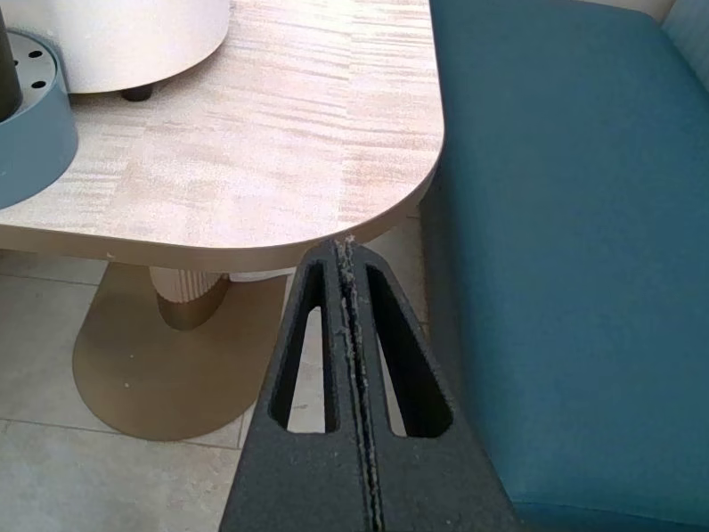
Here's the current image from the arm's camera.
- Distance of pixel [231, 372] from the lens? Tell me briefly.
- The estimated depth of pixel [231, 372] from the camera is 42.2 in.
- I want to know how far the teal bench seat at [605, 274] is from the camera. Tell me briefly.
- The teal bench seat at [605, 274] is at a depth of 31.4 in.
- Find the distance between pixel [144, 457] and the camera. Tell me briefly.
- From the viewpoint of this photo, pixel [144, 457] is 36.5 in away.
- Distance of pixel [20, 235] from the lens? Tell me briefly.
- Pixel [20, 235] lies at roughly 12.0 in from the camera.
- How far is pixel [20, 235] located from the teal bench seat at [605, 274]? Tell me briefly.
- The estimated distance from the teal bench seat at [605, 274] to pixel [20, 235] is 28.2 in.
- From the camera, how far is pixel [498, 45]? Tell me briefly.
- The range from the camera to pixel [498, 45] is 48.9 in.
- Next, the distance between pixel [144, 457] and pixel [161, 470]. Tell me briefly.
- The Euclidean distance from pixel [144, 457] to pixel [161, 470] measures 1.5 in.
